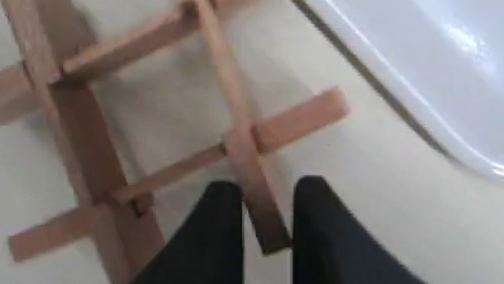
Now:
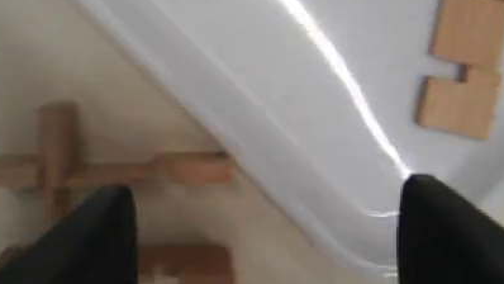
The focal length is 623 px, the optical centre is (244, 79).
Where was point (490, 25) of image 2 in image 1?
out of view
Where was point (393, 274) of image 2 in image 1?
out of view
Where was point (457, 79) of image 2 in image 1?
out of view
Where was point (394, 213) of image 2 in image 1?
out of view
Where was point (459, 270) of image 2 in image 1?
on the gripper
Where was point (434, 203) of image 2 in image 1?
on the gripper
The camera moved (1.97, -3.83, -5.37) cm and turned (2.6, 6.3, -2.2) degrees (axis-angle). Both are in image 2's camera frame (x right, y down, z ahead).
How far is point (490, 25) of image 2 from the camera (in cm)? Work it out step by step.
In image 1: out of view, so can't triangulate
Depth by eye ≈ 22.4 cm
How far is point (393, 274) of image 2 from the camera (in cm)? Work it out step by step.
In image 1: out of view, so can't triangulate
Depth by eye ≈ 21.7 cm
